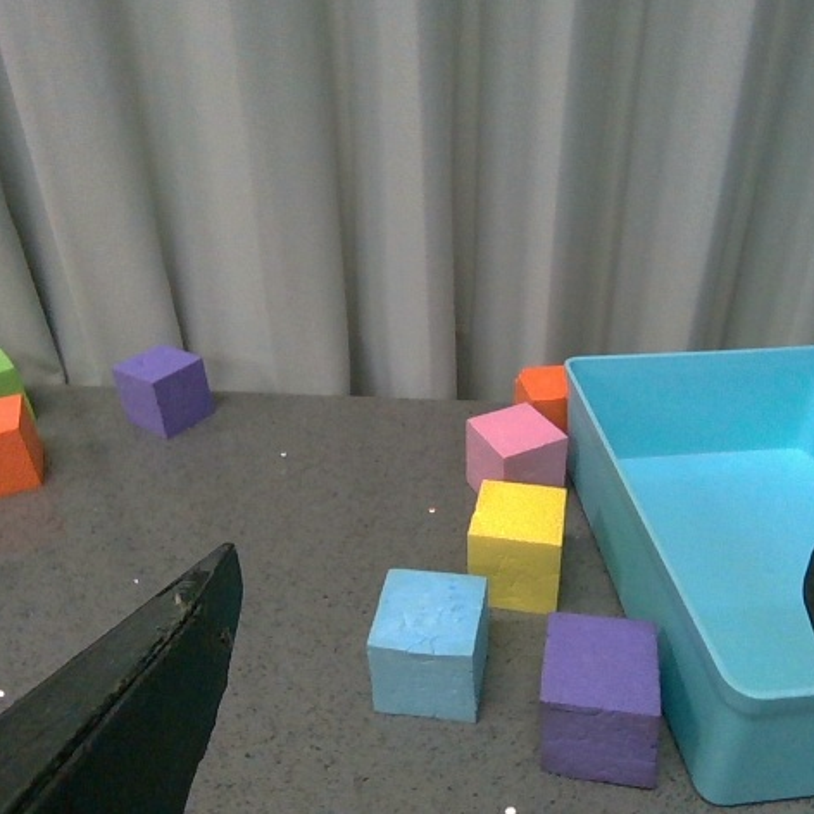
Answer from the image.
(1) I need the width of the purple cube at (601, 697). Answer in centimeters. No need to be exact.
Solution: 6
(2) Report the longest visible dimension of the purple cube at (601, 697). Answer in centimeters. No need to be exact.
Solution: 8
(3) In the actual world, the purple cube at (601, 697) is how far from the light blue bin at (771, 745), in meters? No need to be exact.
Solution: 0.08
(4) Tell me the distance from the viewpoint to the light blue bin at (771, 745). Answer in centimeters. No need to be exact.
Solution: 31
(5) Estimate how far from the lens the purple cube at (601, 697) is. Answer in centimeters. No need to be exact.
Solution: 33
